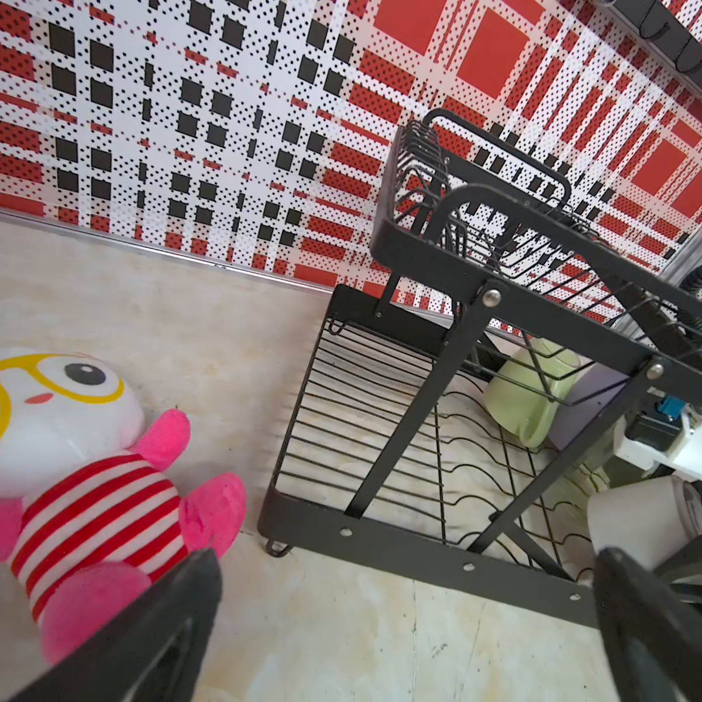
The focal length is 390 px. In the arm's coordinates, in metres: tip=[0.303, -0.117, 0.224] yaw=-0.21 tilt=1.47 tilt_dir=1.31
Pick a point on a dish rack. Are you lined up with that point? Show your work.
Dish rack: at (441, 488)
Going straight down, the gripper lands: below the image
Error right in the image ≈ 0.132 m
Error up in the image ≈ 0.204 m
Image right, in the arm's axes = (cos(yaw), sin(yaw)) = (cos(-0.21), sin(-0.21)) = (0.978, -0.208)
Image up, in the arm's axes = (-sin(yaw), cos(yaw)) = (0.208, 0.978)
Move = error right × image right + error up × image up = 0.132 × (0.978, -0.208) + 0.204 × (0.208, 0.978) = (0.172, 0.172) m
Target = tip + move = (0.303, -0.117) + (0.172, 0.172) = (0.475, 0.055) m
Distance to move = √(0.172² + 0.172²) = 0.243 m
Lined up (within 0.02 m)? 0.243 ≥ 0.02, so no
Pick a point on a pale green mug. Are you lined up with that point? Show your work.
Pale green mug: at (520, 408)
Going straight down, the gripper lands: below the image
Error right in the image ≈ 0.218 m
Error up in the image ≈ 0.301 m
Image right, in the arm's axes = (cos(yaw), sin(yaw)) = (cos(-0.21), sin(-0.21)) = (0.978, -0.208)
Image up, in the arm's axes = (-sin(yaw), cos(yaw)) = (0.208, 0.978)
Move = error right × image right + error up × image up = 0.218 × (0.978, -0.208) + 0.301 × (0.208, 0.978) = (0.276, 0.249) m
Target = tip + move = (0.303, -0.117) + (0.276, 0.249) = (0.579, 0.132) m
Distance to move = √(0.276² + 0.249²) = 0.372 m
Lined up (within 0.02 m)? 0.372 ≥ 0.02, so no
